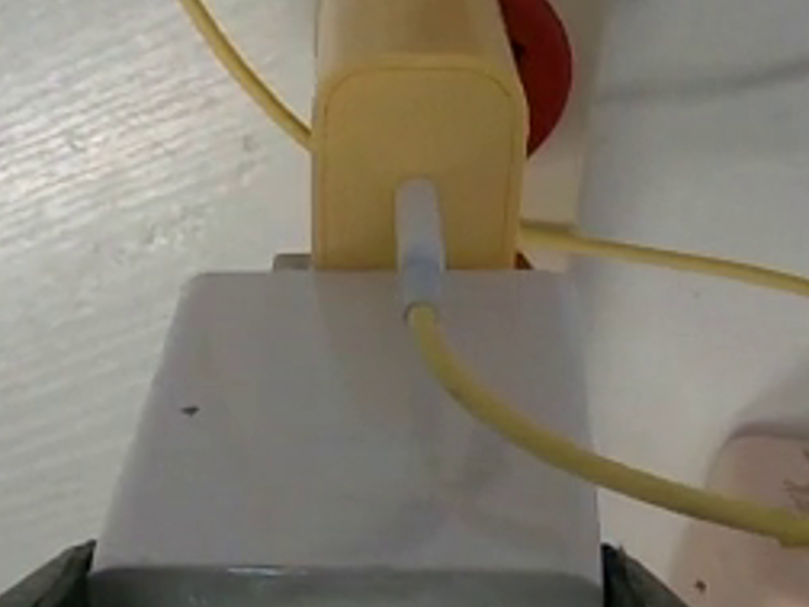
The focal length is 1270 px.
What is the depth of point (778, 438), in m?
0.285
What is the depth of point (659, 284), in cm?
26.1
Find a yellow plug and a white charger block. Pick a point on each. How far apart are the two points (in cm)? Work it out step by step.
Yellow plug: at (422, 101), depth ≈ 15.8 cm
White charger block: at (329, 557), depth ≈ 13.2 cm
Gap across the image ≈ 5.5 cm
Depth gap = 15.8 − 13.2 = 2.6 cm
Straight-line distance = √(gap across the image² + depth gap²) = √(5.5² + 2.6²) = 6.1 cm
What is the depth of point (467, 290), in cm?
17.1
